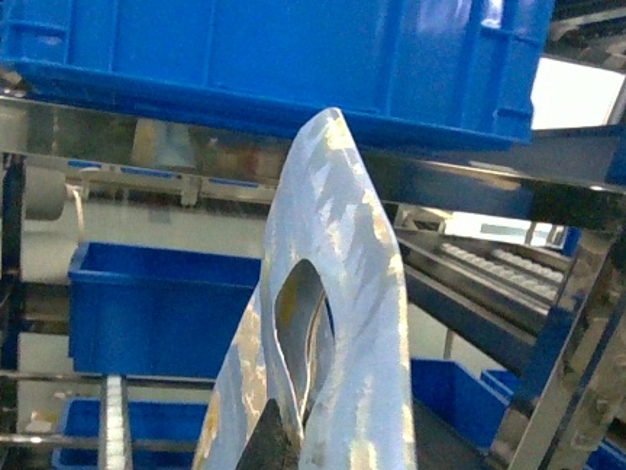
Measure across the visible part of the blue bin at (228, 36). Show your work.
Actual size ≈ 40.7 cm
Edges: (3, 36), (545, 36)
Size in pixels = 545 − 3 = 542 px
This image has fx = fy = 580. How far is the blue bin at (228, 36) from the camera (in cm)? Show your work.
Depth = focal length × actual size ÷ size in pixels = 580 × 40.7 ÷ 542 = 43.6 cm
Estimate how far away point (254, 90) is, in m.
0.42
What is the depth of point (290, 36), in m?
0.41
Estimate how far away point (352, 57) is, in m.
0.43
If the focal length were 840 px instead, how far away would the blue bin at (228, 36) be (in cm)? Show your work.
Depth = focal length × actual size ÷ size in pixels = 840 × 40.7 ÷ 542 = 63.1 cm
